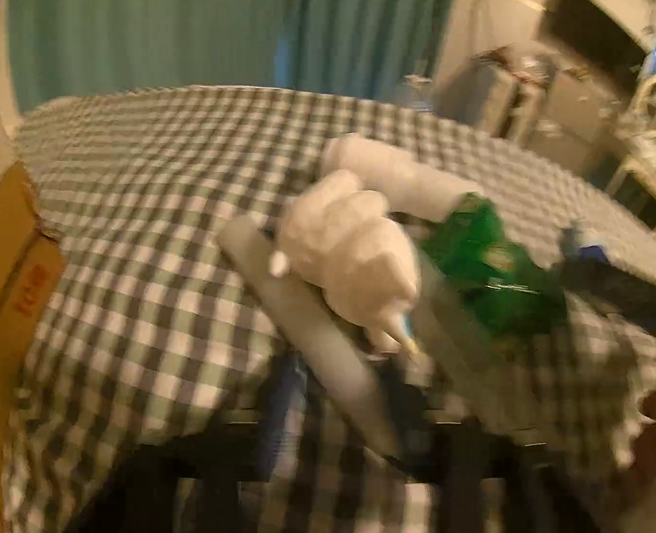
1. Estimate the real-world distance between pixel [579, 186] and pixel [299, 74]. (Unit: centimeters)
177.9 centimeters
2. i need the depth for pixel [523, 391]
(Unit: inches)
4.3 inches
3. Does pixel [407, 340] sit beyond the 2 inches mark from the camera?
Yep
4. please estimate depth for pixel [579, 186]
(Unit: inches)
9.3 inches
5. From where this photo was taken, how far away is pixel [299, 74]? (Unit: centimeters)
155.5 centimeters
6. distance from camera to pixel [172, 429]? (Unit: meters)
0.096 meters
